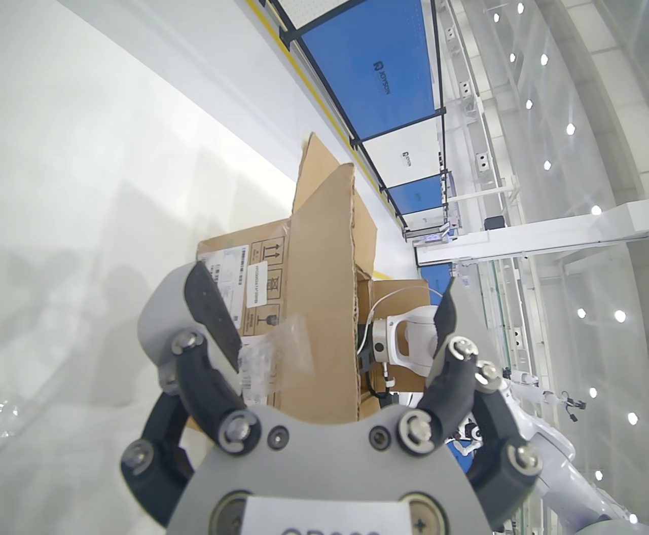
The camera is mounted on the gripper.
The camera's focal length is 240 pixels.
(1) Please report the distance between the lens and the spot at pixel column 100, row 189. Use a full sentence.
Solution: The distance from the camera to the spot at pixel column 100, row 189 comes out to 24.5cm.
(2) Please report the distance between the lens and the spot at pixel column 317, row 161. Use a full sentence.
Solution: The distance from the camera to the spot at pixel column 317, row 161 comes out to 31.8cm.
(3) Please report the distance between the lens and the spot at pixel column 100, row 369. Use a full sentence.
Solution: The distance from the camera to the spot at pixel column 100, row 369 comes out to 22.8cm.
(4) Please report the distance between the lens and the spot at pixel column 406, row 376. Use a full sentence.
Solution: The distance from the camera to the spot at pixel column 406, row 376 comes out to 42.9cm.
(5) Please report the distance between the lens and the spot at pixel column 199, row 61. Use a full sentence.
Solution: The distance from the camera to the spot at pixel column 199, row 61 comes out to 114.2cm.
